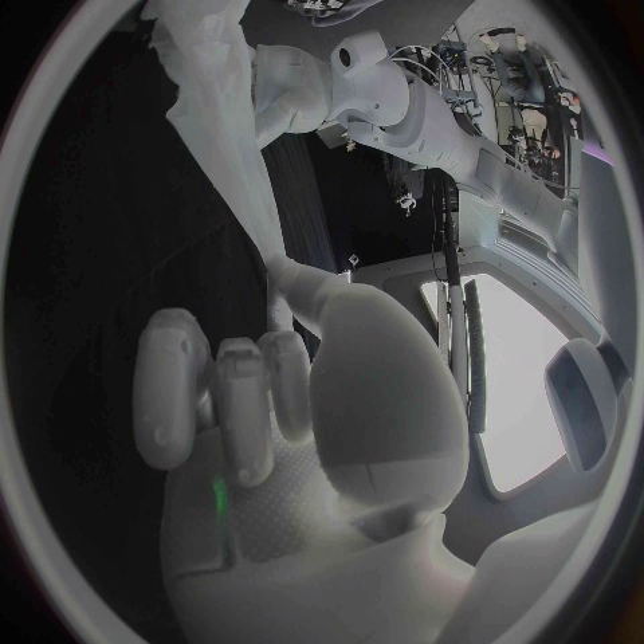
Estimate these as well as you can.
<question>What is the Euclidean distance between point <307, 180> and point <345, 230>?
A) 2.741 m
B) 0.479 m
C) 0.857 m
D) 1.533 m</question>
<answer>C</answer>
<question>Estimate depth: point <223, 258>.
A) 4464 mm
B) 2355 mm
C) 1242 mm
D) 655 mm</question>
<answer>D</answer>
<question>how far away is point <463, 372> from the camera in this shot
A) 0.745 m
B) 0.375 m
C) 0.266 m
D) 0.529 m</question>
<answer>B</answer>
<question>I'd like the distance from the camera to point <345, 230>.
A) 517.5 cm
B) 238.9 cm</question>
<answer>B</answer>
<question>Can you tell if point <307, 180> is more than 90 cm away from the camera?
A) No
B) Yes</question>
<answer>B</answer>
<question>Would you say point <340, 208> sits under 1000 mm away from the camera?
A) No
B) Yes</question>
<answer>A</answer>
